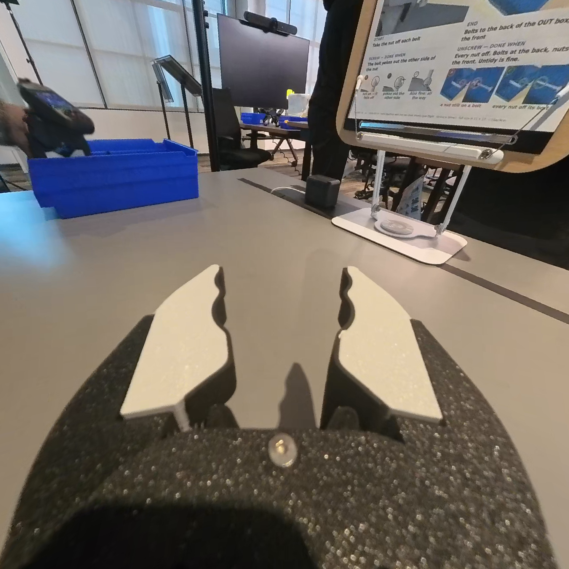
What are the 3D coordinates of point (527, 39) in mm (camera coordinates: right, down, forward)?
(273, -276, 269)

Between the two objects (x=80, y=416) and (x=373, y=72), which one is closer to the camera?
(x=80, y=416)

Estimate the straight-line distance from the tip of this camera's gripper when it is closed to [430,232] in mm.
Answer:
453

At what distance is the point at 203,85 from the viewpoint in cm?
114.3

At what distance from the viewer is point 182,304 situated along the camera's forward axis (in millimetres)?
94

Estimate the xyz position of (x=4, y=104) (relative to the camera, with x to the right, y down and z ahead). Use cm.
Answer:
(-47.9, -30.7, 40.7)

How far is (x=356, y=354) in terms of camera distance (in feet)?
0.25

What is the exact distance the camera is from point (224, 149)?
8.180 ft

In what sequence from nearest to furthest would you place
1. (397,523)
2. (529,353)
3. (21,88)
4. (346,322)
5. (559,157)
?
(397,523) < (346,322) < (529,353) < (559,157) < (21,88)

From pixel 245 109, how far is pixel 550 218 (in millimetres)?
5194

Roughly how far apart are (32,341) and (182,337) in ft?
0.83

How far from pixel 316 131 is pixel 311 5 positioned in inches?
215.41

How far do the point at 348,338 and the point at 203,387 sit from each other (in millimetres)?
47

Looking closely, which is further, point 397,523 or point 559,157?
point 559,157

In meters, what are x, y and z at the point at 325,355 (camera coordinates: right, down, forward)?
(0.040, 0.069, 0.231)

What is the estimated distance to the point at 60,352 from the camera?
218 mm

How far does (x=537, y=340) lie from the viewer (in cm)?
26.2

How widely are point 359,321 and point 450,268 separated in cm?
37.8

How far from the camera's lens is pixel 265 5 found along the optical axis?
3991 mm

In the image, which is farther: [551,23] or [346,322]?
[551,23]

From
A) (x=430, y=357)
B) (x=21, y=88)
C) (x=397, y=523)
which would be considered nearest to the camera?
(x=397, y=523)

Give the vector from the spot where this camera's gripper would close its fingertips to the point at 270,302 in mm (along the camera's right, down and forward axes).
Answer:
(-17, 31, 146)

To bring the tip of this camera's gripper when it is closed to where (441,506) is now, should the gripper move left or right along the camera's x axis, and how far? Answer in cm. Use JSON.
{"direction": "right", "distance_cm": 2.8}

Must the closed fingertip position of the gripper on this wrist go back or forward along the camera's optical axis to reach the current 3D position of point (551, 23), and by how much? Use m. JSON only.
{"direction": "forward", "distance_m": 0.112}

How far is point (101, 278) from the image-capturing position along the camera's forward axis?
0.31 meters

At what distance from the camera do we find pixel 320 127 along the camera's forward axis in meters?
1.47

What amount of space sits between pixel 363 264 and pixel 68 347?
369 millimetres
